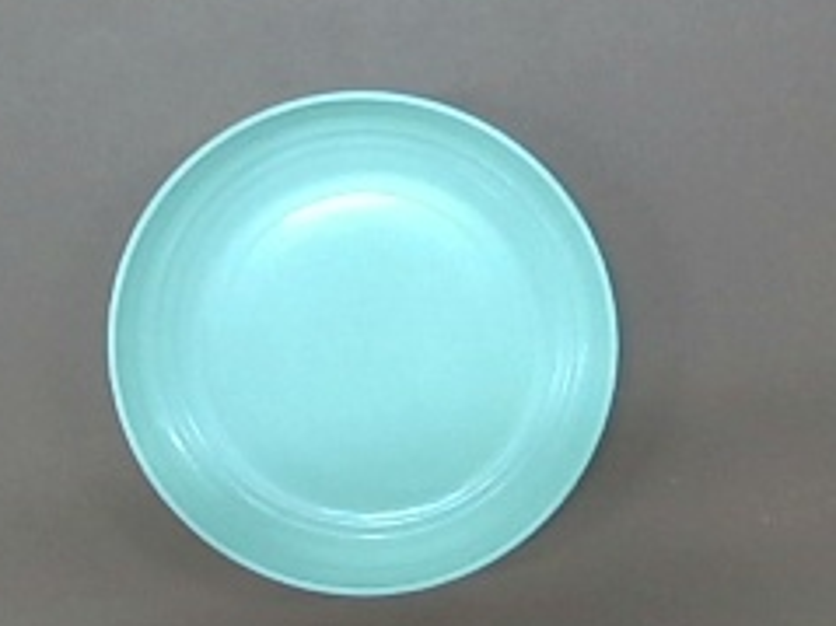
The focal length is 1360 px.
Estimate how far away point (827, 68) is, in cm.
54.4
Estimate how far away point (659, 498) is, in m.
0.566
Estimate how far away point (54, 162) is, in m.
0.540
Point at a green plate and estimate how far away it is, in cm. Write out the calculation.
Pixel: (369, 340)
Endpoints: (134, 229), (591, 458)
Apparent span = √((591 - 134)² + (458 - 229)²) = 511 px
Actual span ≈ 19.9 cm
Distance = focal length × actual span / apparent span = 1360 × 19.9 / 511 = 53.0 cm
